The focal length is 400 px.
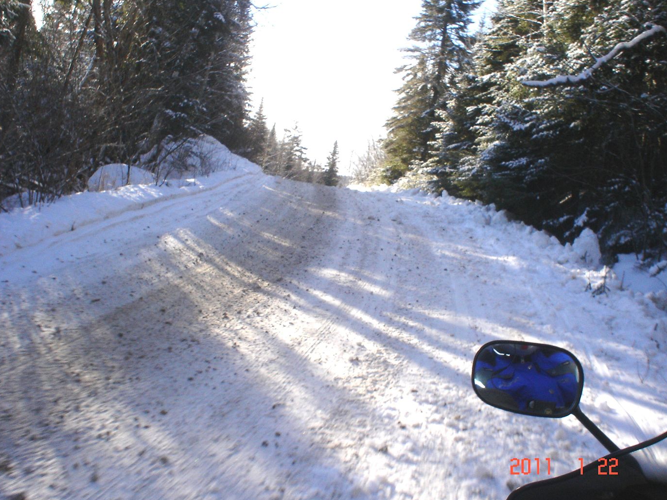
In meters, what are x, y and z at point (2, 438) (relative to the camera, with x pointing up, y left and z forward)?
(-1.04, 1.82, 2.24)

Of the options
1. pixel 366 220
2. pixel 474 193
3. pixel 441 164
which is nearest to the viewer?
pixel 366 220

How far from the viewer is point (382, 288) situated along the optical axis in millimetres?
5537

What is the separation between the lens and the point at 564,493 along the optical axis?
1201mm

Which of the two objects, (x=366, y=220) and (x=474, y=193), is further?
(x=474, y=193)

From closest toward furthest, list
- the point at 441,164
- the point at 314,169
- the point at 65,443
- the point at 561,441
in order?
the point at 65,443, the point at 561,441, the point at 441,164, the point at 314,169

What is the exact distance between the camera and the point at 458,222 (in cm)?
947

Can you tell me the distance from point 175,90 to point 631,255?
38.4 feet

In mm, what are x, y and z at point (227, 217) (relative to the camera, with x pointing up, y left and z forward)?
(652, 2117, 8098)

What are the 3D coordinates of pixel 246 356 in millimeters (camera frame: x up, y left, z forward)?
(-952, 771, 3586)

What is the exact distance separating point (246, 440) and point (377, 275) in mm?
3762

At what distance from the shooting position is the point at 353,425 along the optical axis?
2839 mm

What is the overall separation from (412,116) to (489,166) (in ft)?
36.4

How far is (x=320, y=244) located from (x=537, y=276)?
357cm

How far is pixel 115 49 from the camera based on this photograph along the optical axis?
9.51 metres

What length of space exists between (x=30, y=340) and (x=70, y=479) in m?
1.70

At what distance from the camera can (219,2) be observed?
612 inches

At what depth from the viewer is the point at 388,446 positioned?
104 inches

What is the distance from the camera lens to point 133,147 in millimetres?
11046

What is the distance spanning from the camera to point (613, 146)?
7.14 metres

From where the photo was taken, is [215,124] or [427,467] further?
[215,124]

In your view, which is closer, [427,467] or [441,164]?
[427,467]

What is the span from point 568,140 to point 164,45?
11.2 metres
